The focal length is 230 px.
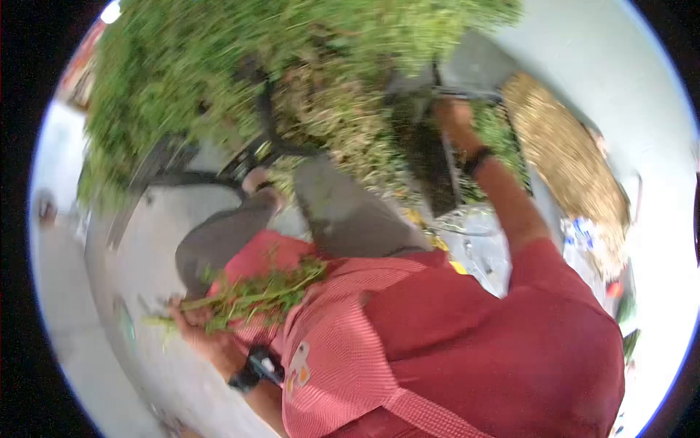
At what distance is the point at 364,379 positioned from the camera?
6.56 inches

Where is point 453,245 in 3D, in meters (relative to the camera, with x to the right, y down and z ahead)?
(0.373, 0.097, 0.963)

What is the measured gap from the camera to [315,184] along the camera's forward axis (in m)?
0.444

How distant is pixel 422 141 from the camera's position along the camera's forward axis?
3.003 ft

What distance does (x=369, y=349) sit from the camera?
0.190 metres

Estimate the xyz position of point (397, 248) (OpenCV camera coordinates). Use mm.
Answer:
(48, 46, 403)

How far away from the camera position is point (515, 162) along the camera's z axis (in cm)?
68.3

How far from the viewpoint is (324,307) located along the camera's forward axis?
286 millimetres

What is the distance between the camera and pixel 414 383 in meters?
0.148

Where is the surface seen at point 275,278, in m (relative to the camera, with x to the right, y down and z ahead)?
(-0.149, 0.086, 0.320)

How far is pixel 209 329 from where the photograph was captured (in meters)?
0.241

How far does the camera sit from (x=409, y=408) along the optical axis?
132mm
